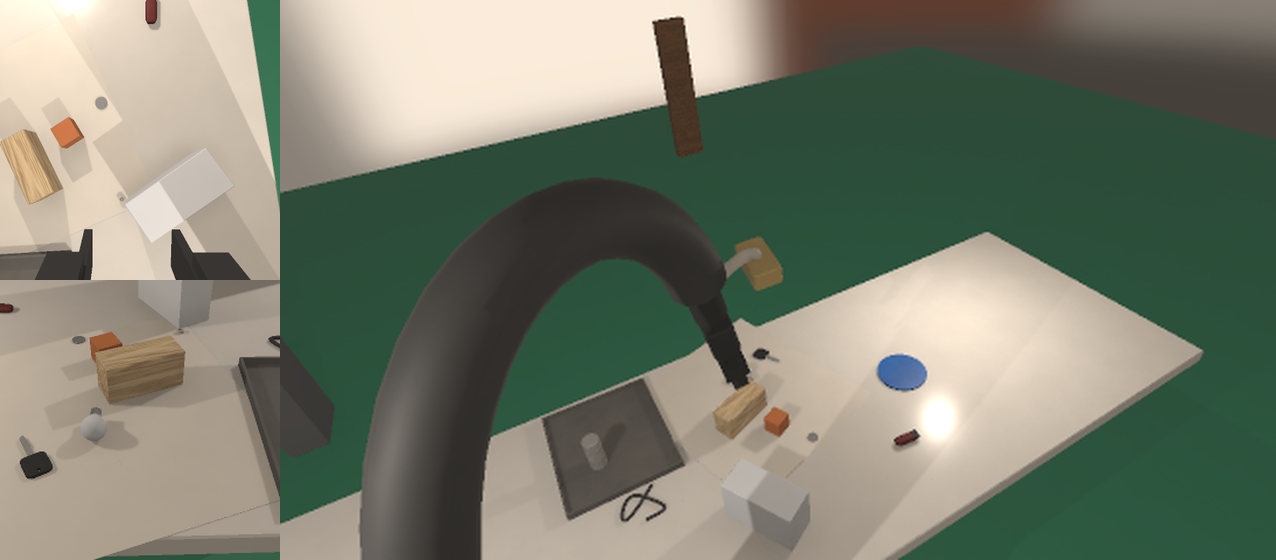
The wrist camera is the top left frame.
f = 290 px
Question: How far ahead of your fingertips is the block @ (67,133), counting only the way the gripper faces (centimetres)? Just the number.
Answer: 26.4

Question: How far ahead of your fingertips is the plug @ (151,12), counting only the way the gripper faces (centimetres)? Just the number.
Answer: 30.5

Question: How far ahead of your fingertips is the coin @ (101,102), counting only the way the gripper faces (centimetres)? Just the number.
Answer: 29.7

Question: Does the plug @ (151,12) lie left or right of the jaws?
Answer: right

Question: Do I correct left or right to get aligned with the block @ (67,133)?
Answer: left

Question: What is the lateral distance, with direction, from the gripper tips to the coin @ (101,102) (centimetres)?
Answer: 2.7 to the left

